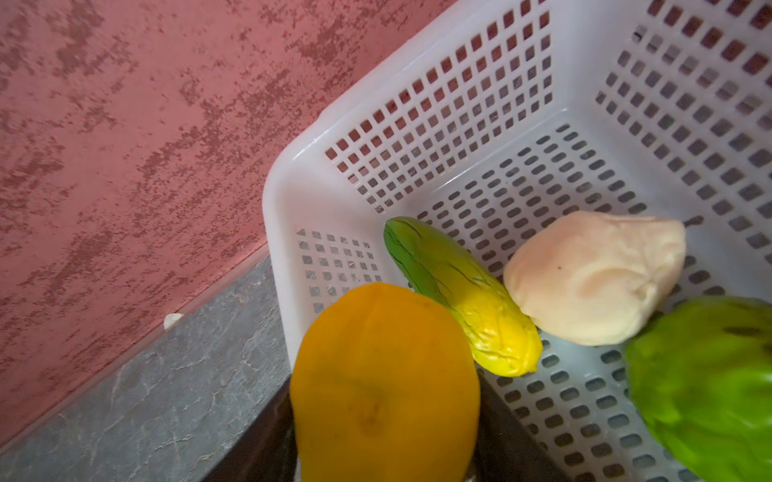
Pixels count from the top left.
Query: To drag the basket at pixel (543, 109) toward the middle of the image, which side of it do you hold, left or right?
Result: left
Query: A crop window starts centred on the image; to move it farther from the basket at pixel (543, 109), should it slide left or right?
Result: left
